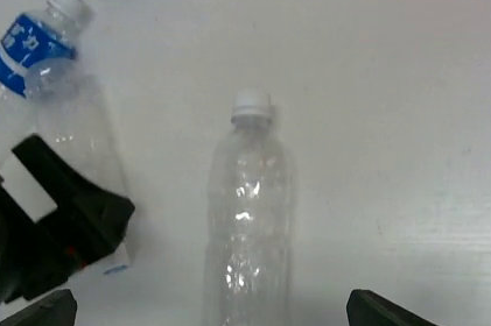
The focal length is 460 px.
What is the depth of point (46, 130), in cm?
50.8
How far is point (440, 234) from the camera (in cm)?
32.9
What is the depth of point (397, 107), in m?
0.349
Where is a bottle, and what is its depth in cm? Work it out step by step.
Position in the image: (247, 255)
Edge pixels: (208, 224), (289, 227)
Size in pixels = √((289 − 208)² + (227 − 224)²) = 81 px
Actual size ≈ 7.3 cm
Depth = focal length × actual size ÷ size in pixels = 460 × 7.3 ÷ 81 = 41.5 cm
